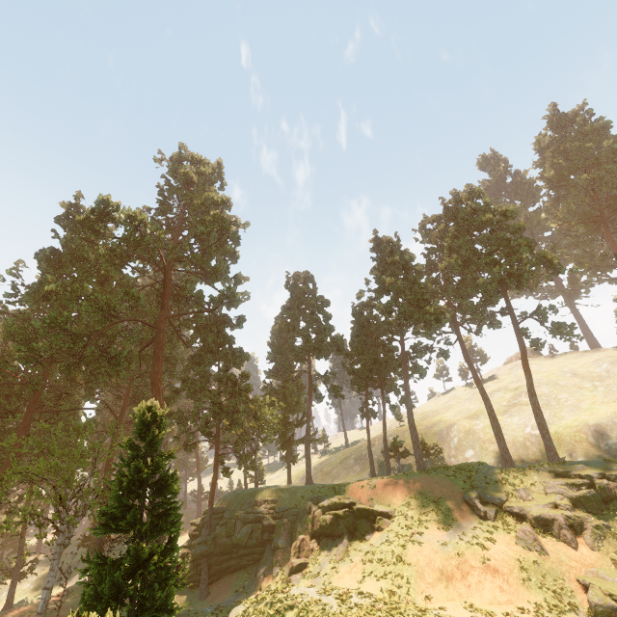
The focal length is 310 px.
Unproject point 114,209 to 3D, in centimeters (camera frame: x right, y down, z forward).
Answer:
(-1810, -921, 2875)

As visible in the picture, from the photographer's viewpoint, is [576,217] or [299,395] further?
[576,217]

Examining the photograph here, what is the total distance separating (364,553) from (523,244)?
34.8 metres

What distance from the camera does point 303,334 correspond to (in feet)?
140

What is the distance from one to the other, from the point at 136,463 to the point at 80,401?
1347 inches

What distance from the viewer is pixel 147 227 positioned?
32906mm

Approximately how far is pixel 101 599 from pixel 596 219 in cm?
8295

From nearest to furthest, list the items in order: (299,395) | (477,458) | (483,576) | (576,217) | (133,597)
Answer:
1. (133,597)
2. (483,576)
3. (477,458)
4. (299,395)
5. (576,217)

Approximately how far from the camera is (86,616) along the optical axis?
11.1 m

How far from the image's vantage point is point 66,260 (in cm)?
3441

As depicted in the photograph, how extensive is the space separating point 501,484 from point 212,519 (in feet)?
98.7

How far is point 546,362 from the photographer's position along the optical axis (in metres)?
62.4

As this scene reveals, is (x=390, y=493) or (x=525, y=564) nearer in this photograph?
(x=525, y=564)

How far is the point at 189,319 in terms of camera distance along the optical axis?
3994 centimetres

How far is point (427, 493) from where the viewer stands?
86.3 ft

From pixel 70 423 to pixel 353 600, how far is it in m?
35.6

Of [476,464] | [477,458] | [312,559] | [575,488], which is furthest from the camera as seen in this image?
[477,458]

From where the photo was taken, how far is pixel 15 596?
39.5m

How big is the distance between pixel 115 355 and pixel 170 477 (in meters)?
15.6

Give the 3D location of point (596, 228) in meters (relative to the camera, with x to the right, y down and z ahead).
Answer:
(55.47, -15.33, 59.47)

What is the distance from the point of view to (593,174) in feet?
179

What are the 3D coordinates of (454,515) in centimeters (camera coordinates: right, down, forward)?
(1131, 1601, 2389)

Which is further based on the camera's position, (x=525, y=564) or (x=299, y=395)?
(x=299, y=395)
